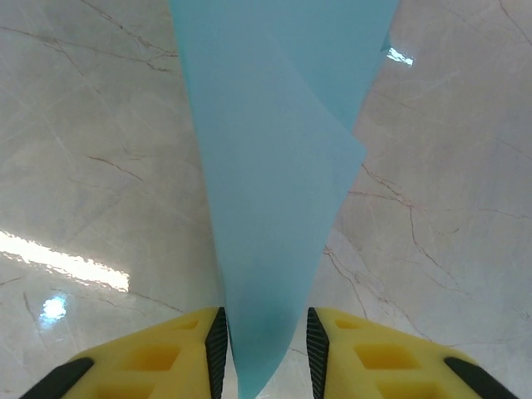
Determine the lateral and vertical displacement of the end effector required to align it with the paper plane at (266, 166) in the tool frame. A rough figure will do. Write numbers in words. left: zero centimetres, up: three centimetres
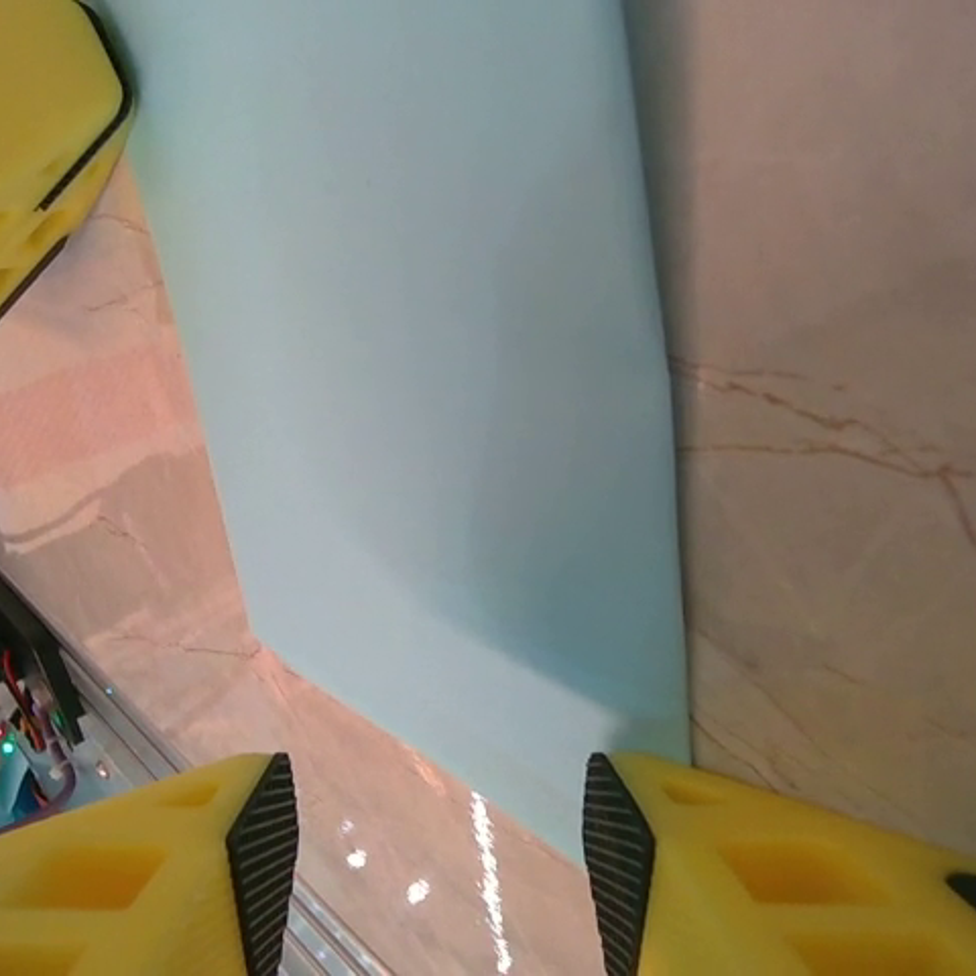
Determine the lateral and vertical displacement of the end effector required to align it with the paper at (417, 367) in the tool frame. A rough figure will do. Write numbers in words. left: zero centimetres, up: four centimetres
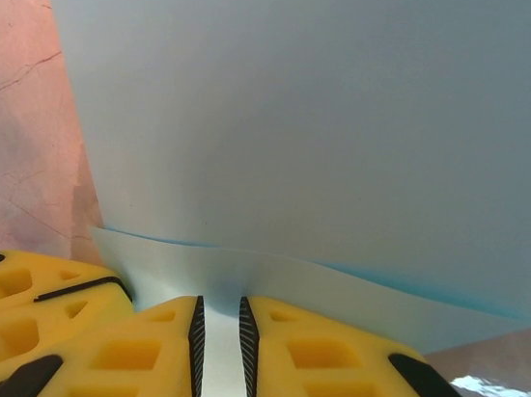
Determine the lateral and vertical displacement of the end effector required to align it with the plane at (299, 113) in the tool frame. A rough figure will do. Write numbers in words. right: one centimetre, up: five centimetres
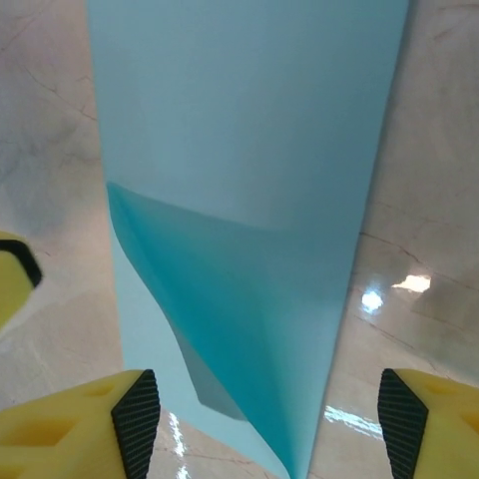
Determine the lateral and vertical displacement of the end effector required to align it with the paper at (247, 131) in the tool frame. A rough figure will do. Write numbers in words. left: one centimetre, up: five centimetres
